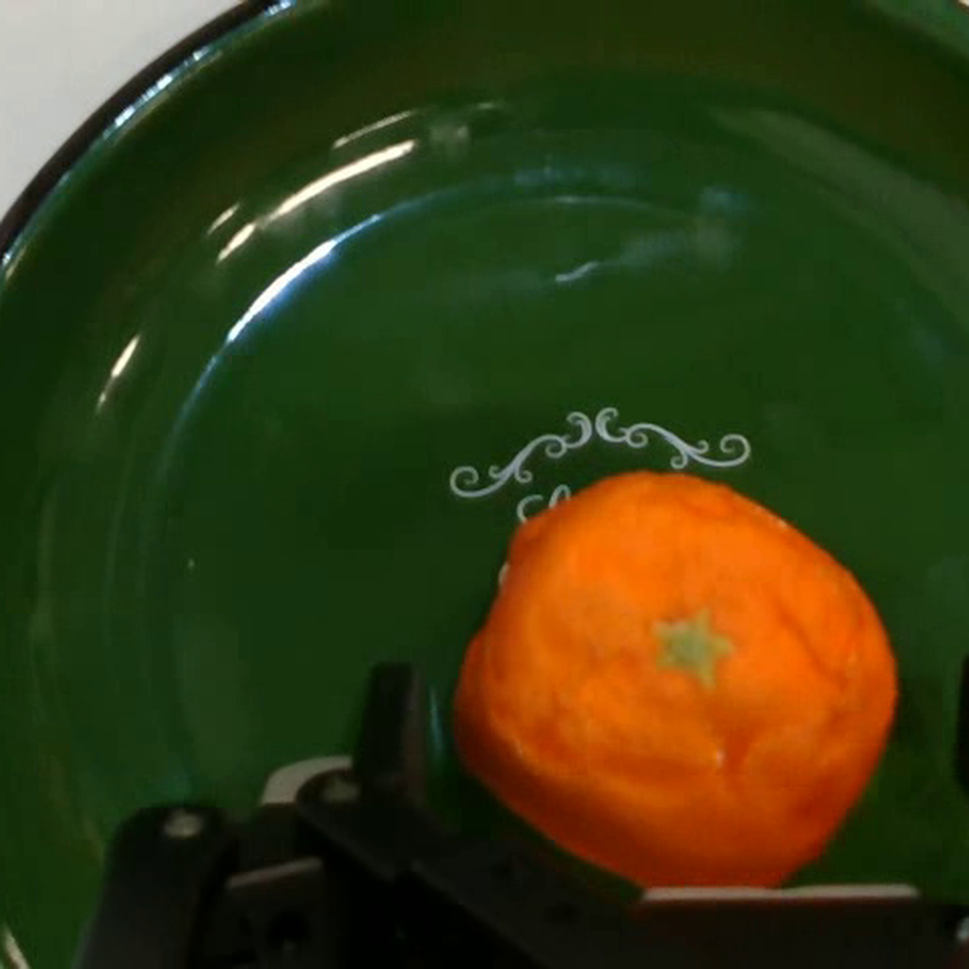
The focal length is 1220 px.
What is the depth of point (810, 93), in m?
0.223
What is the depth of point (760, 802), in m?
0.163
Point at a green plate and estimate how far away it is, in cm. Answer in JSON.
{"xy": [75, 503], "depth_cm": 21.5}
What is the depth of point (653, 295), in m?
0.226
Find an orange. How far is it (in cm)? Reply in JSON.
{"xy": [679, 677], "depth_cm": 16.5}
